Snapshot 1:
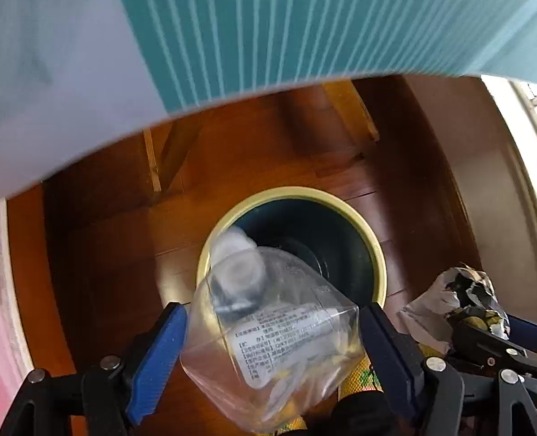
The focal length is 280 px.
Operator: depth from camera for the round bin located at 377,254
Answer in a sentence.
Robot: I'd say 33.4cm.
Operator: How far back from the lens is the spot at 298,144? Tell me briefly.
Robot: About 63.8cm from the camera.
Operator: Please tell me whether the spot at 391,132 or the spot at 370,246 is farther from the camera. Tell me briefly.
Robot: The spot at 391,132.
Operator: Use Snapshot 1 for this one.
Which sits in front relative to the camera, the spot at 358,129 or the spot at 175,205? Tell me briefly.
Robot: The spot at 358,129.
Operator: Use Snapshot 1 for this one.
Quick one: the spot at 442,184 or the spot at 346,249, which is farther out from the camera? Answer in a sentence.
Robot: That would be the spot at 442,184.
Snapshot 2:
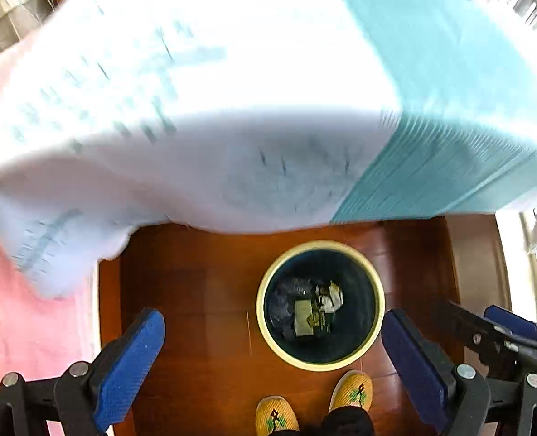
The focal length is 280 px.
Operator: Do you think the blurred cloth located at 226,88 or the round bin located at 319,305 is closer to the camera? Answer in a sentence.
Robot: The nearer one is the blurred cloth.
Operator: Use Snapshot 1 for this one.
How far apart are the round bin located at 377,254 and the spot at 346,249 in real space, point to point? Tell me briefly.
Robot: Just about 9.4cm.
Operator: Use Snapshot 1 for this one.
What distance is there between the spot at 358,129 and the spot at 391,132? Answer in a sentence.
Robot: It's about 27.8cm.
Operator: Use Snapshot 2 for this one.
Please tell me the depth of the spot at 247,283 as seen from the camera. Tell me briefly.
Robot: About 73.5cm.
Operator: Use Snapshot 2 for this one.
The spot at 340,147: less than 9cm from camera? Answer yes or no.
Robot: no
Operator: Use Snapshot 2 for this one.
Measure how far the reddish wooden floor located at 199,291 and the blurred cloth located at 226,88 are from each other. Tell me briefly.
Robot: Roughly 68.2cm.
